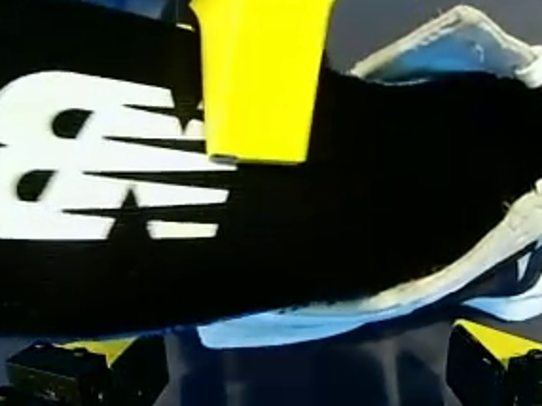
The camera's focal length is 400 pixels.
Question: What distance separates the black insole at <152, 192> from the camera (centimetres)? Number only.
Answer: 6.6

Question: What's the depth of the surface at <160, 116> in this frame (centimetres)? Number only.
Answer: 6.9

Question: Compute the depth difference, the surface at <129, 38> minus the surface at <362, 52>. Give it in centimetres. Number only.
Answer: -17.3

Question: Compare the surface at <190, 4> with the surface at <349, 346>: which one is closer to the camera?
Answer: surface at <190, 4>

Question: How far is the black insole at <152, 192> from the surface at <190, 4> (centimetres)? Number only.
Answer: 4.1

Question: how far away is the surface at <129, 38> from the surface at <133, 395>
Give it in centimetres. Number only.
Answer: 8.3

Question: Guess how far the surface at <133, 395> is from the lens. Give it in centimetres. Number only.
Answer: 9.0

